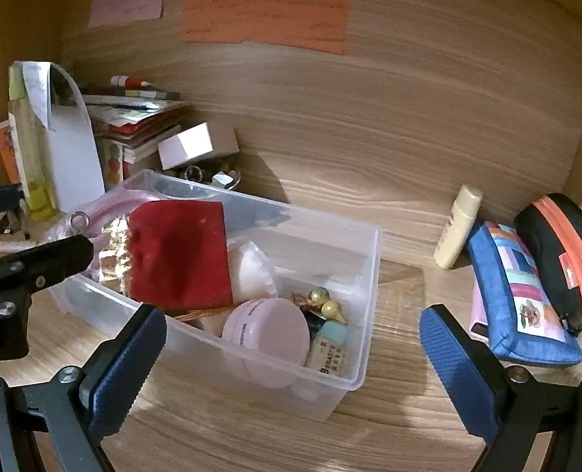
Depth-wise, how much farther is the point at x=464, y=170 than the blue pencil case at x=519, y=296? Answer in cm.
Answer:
10.2 cm.
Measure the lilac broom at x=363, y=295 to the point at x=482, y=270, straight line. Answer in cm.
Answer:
Not in this picture.
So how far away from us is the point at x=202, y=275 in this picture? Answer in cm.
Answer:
20.6 cm.
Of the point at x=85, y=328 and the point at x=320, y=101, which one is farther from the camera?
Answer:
The point at x=320, y=101.
